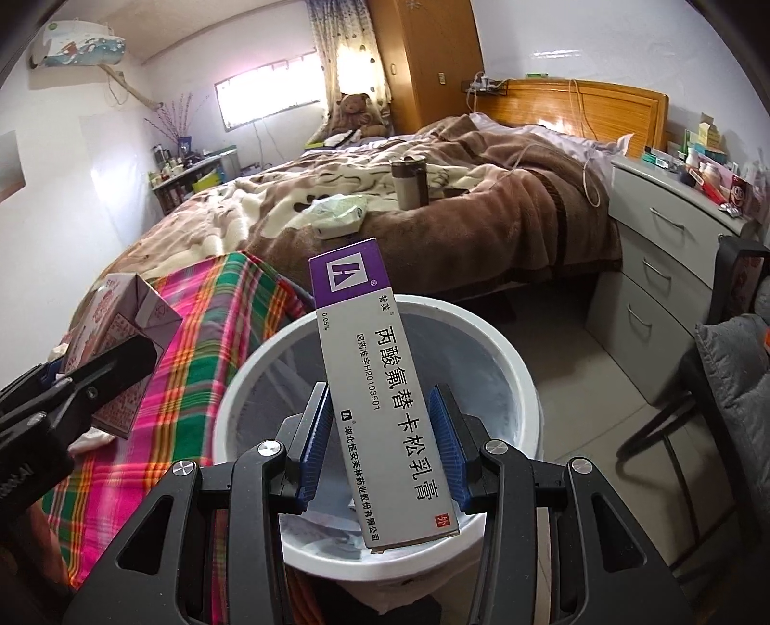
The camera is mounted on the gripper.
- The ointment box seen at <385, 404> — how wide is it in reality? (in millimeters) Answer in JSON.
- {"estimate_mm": 33}
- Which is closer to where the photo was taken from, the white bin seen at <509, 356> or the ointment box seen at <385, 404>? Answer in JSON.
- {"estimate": "ointment box"}
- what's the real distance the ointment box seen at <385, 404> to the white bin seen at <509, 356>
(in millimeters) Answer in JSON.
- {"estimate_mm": 135}
